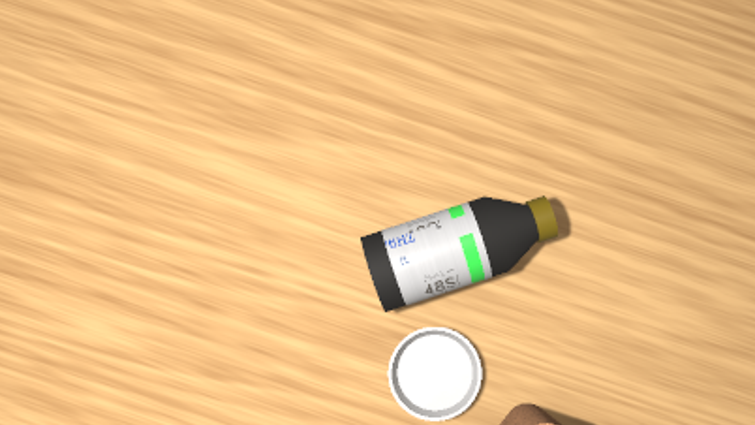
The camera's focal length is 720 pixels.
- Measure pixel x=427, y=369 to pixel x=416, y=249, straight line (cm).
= 10
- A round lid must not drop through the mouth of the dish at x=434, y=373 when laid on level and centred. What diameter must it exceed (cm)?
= 6
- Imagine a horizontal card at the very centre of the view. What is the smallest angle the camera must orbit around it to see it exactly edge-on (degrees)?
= 81
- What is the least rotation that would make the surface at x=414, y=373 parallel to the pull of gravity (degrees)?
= 90
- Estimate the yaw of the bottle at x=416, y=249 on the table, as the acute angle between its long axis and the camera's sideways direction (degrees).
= 18
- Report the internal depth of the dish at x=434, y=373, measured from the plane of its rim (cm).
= 1
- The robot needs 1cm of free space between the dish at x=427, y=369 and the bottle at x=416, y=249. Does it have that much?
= yes
